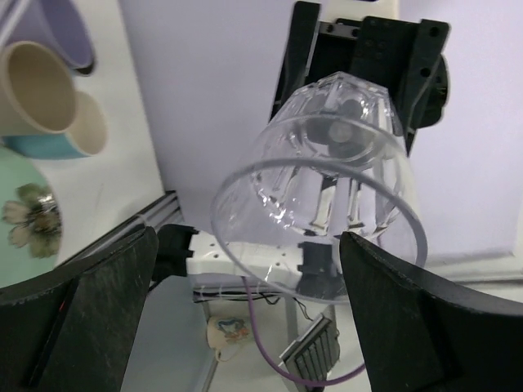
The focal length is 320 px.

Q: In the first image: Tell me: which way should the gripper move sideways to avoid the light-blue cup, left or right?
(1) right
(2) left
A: (1) right
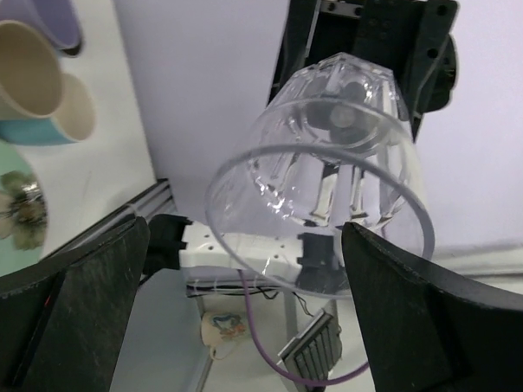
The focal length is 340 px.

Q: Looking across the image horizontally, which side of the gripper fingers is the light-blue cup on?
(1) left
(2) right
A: (1) left
